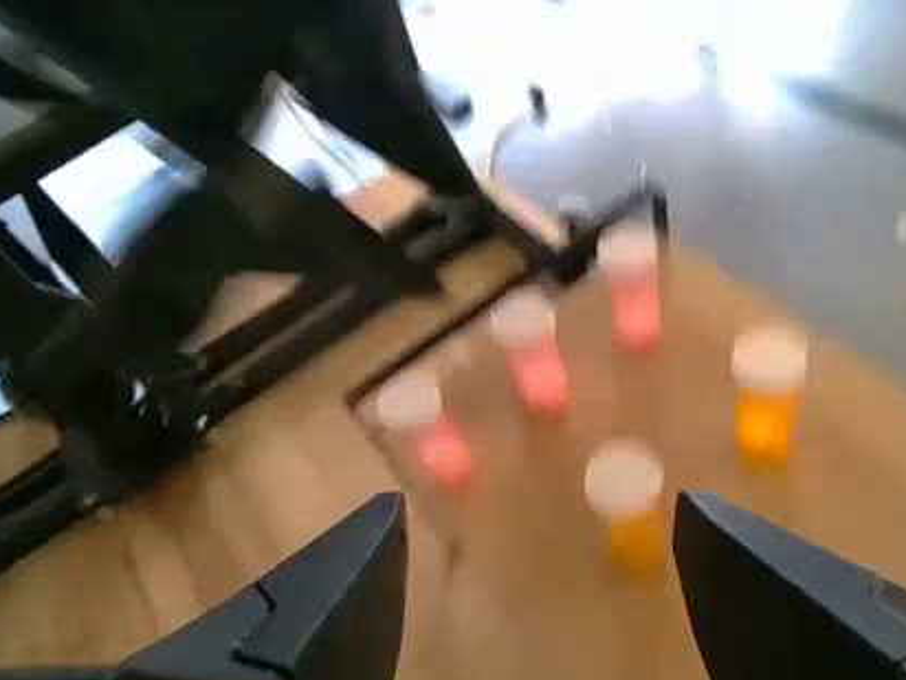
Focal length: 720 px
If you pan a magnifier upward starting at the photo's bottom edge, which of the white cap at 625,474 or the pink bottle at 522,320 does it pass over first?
the white cap
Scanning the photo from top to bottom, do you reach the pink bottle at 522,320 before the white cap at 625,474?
yes
